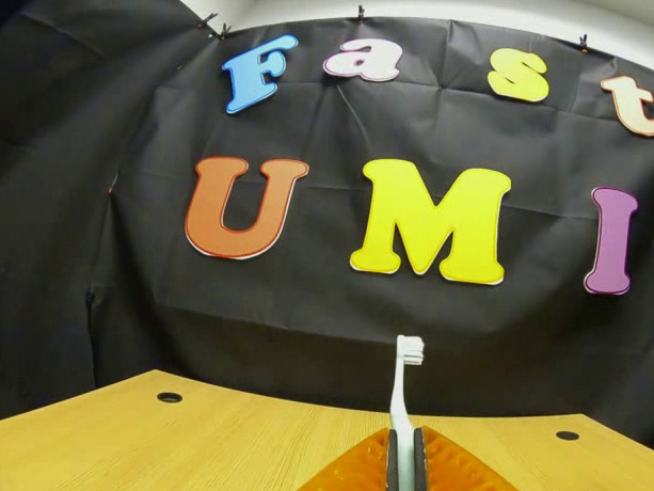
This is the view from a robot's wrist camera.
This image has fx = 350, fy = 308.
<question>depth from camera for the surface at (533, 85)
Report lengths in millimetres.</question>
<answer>774</answer>
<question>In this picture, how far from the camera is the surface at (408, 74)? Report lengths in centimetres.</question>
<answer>85.6</answer>
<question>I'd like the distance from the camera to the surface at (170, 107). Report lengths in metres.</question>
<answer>0.904</answer>
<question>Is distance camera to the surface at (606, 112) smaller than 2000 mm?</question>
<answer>Yes</answer>
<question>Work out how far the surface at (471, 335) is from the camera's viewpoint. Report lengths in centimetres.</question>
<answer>63.8</answer>
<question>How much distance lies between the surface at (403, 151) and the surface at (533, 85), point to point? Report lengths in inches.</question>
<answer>19.4</answer>
